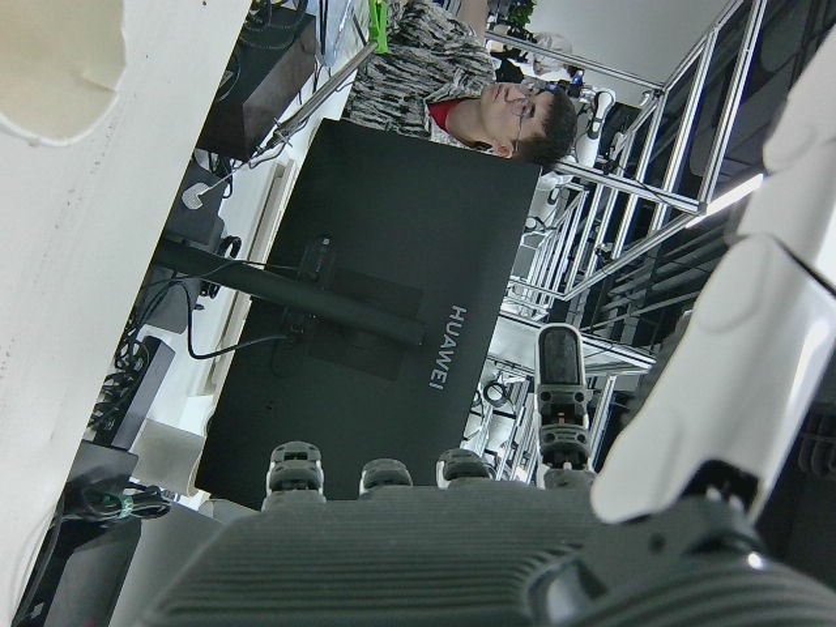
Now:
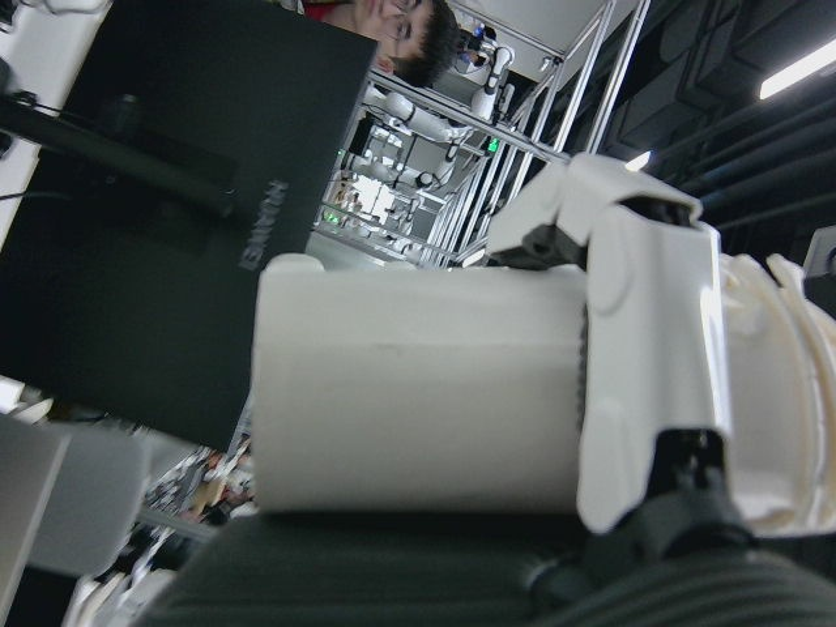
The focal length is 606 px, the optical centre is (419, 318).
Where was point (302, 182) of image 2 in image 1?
[481, 304]
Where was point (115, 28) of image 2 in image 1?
[307, 180]
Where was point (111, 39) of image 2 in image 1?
[305, 191]
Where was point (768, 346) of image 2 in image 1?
out of view
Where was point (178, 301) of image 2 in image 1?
[380, 420]
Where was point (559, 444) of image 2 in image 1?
out of view
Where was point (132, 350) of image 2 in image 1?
[343, 466]
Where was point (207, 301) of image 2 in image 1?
[405, 419]
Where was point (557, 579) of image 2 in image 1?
on the gripper
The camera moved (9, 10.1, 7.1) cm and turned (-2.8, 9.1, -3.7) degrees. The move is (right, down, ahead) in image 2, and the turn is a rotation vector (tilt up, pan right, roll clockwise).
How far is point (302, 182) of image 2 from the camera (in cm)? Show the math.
Same point in image 1: (481, 304)
Lens distortion: small
Without the rotation = (481, 304) rotated by (2.8, -9.1, 3.7) degrees = (386, 275)
Disparity in y = 275 - 182 = 93 px
Pixels from centre = 275 - 318 = -43 px
Depth = (focal length * move down - pixels from centre * move ahead) / disparity = (606 * 10.1 - (-43) * 7.1) / 93 = (6120.6 - (-305.3)) / 93 = 6425.9 / 93 = 69.1 cm
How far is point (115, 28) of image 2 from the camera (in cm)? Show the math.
Same point in image 1: (307, 180)
Lens distortion: small
Without the rotation = (307, 180) rotated by (2.8, -9.1, 3.7) degrees = (212, 131)
Disparity in y = 131 - 28 = 103 px
Pixels from centre = 131 - 318 = -187 px
Depth = (focal length * move down - pixels from centre * move ahead) / disparity = (606 * 10.1 - (-187) * 7.1) / 103 = (6120.6 - (-1327.7)) / 103 = 7448.3 / 103 = 72.3 cm
